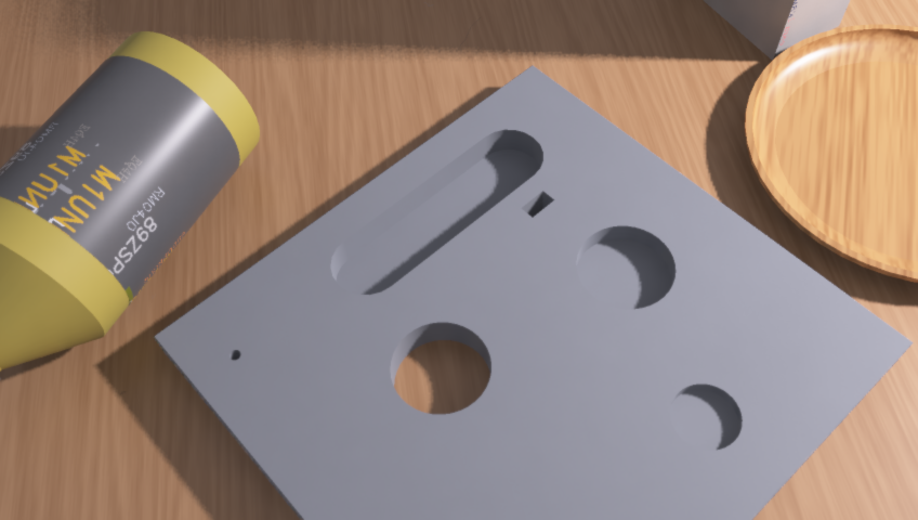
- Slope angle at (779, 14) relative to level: 90°
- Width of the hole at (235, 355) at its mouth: 0.4 centimeters
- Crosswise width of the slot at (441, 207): 2.9 centimeters
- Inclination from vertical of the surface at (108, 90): 85°
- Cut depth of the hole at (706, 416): 0.5 centimeters
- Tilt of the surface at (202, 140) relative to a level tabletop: 64°
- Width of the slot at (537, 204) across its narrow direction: 0.7 centimeters
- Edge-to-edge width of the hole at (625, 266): 3.8 centimeters
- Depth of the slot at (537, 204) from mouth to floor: 1.3 centimeters
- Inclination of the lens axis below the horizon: 57°
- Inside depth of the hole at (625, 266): 0.9 centimeters
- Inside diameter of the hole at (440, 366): 3.7 centimeters
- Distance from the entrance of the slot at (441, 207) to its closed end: 1.3 centimeters
